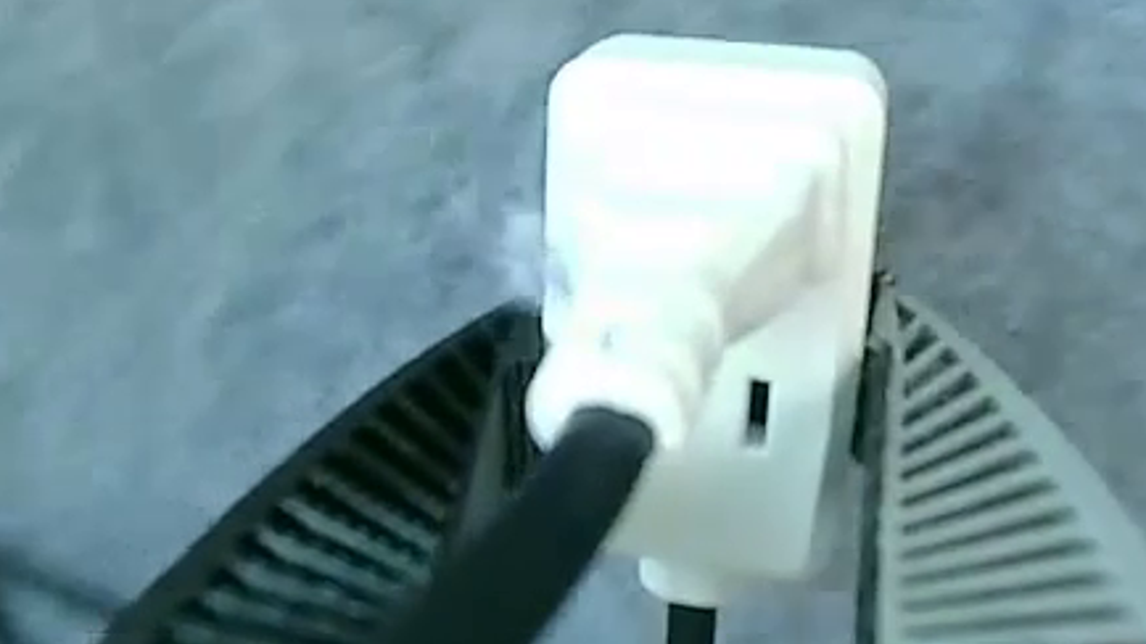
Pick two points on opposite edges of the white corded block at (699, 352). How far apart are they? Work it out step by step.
Actual span ≈ 6.1 cm
Edge pixels: (681, 599), (722, 43)
Span in pixels = √((722 - 681)² + (599 - 43)²) = 558 px
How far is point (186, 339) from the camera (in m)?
0.18
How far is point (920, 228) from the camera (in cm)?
14.0
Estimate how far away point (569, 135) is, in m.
0.12
